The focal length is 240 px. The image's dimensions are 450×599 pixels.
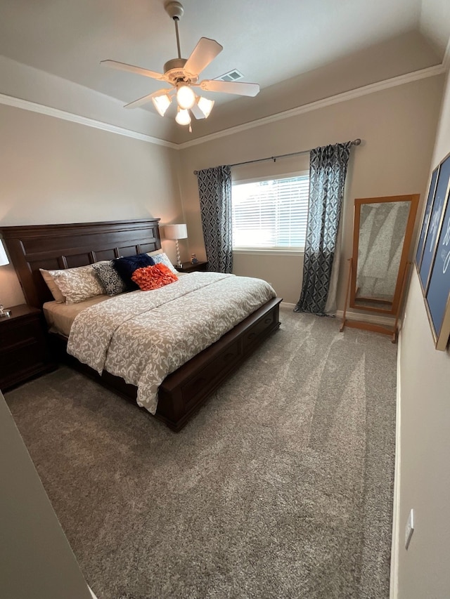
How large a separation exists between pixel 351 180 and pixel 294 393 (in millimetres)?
2619

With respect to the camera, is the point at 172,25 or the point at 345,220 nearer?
the point at 172,25

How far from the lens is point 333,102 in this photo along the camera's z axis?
112 inches

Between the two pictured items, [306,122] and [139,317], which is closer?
[139,317]

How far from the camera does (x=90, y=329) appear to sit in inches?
81.7

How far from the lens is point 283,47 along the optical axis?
2.34m

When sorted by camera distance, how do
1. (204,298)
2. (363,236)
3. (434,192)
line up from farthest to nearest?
(363,236), (204,298), (434,192)

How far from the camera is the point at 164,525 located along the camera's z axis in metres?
1.25

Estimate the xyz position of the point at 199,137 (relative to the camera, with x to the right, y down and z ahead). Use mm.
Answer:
(-413, -2602, 3910)

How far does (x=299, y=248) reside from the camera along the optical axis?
144 inches

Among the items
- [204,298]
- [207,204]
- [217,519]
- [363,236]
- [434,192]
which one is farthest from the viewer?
[207,204]

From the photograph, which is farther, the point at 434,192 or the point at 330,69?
the point at 330,69

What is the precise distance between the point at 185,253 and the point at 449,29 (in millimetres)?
3952

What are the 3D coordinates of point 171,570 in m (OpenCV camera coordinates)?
(-0.24, 1.22, 1.09)

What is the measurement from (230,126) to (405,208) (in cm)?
262

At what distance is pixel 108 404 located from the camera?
210 centimetres

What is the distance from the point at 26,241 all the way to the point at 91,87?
75.9 inches

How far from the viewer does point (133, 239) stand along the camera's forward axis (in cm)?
360

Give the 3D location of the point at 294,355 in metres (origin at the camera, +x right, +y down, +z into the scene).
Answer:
(0.74, 0.60, 2.61)

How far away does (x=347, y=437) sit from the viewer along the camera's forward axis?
5.45 ft

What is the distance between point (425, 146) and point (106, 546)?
4.08m

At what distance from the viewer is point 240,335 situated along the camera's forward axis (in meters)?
2.27

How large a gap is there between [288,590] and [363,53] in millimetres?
4155
